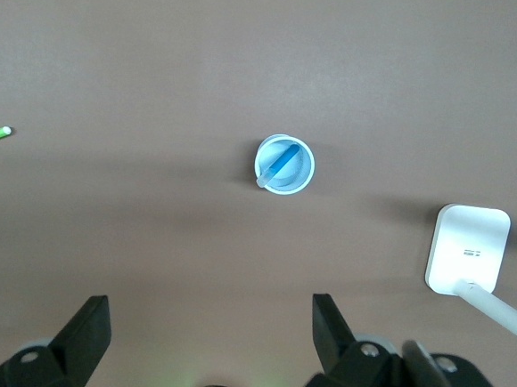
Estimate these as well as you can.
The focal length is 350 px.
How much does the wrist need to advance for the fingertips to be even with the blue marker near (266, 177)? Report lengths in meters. approx. 0.367 m
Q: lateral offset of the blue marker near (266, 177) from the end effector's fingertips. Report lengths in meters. 0.063 m to the right
